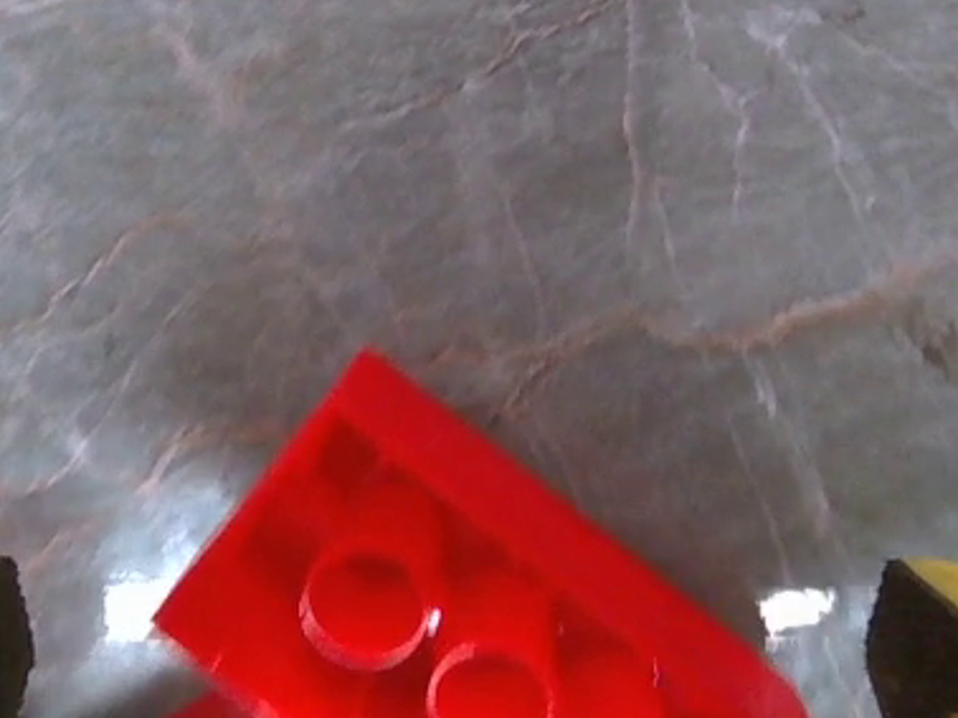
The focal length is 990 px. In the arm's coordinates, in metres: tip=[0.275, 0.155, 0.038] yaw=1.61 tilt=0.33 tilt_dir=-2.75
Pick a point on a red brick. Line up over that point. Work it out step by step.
Red brick: pixel (485, 635)
Spot straight below the gripper: (453, 582)
Error right in the picture ≈ 0.003 m
Error up in the picture ≈ -0.005 m
Picture right, in the arm's axes = (cos(yaw), sin(yaw)) = (cos(1.61), sin(1.61)) = (-0.039, 0.999)
Picture up, in the arm's axes = (-sin(yaw), cos(yaw)) = (-0.999, -0.039)
Move = error right × picture right + error up × picture up = 0.003 × (-0.039, 0.999) + (-0.005) × (-0.999, -0.039) = (0.005, 0.003) m
Target = tip + move = (0.275, 0.155) + (0.005, 0.003) = (0.280, 0.158) m
Distance to move = √(0.005² + 0.003²) = 0.006 m
Lined up already (within 0.02 m)? 0.006 < 0.02, so yes
